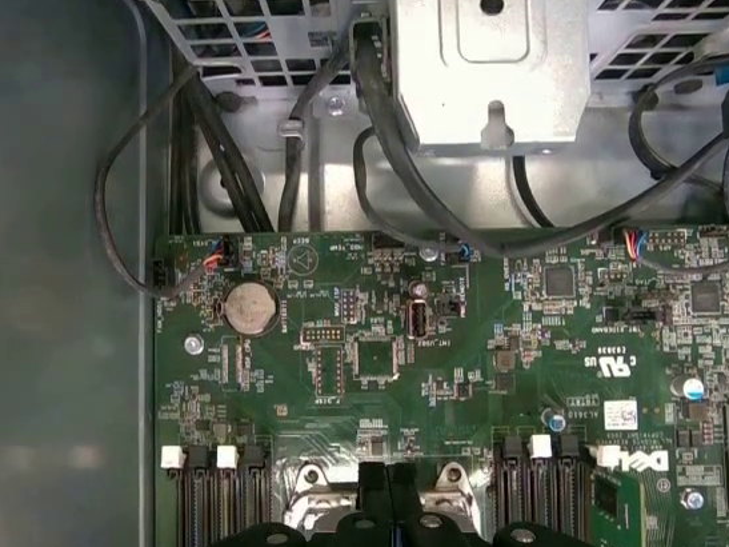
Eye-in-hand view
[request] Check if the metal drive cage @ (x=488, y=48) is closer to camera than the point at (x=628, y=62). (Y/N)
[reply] Y
